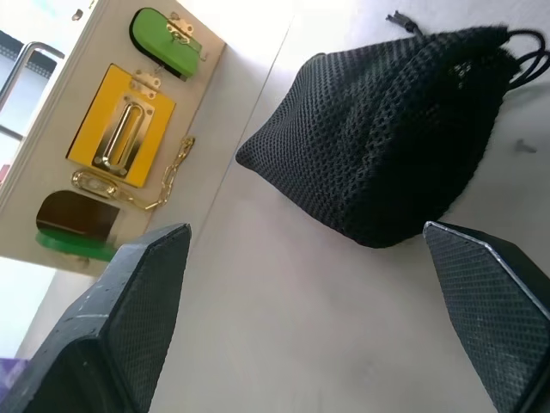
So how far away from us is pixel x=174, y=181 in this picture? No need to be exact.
13in.
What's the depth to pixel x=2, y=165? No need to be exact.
11in.
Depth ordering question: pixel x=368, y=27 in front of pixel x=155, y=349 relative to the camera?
No.
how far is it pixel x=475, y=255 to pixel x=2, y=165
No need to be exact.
13in.
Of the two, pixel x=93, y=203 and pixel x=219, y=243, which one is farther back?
Pixel x=93, y=203.
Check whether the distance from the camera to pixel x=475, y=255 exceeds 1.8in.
Yes.
